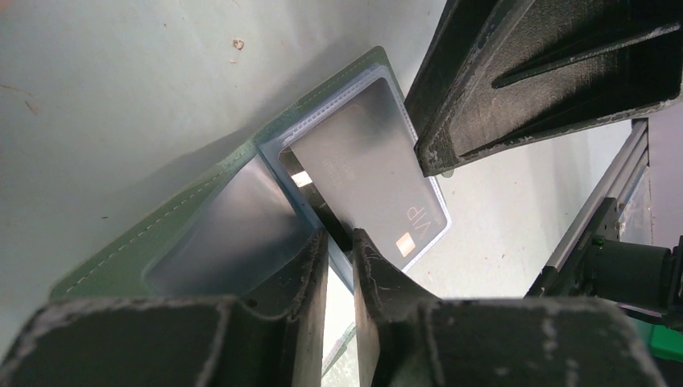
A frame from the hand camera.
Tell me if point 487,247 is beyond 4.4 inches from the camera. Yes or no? yes
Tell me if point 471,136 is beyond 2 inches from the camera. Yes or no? yes
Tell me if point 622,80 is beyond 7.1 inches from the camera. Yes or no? no
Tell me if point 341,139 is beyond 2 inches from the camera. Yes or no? yes
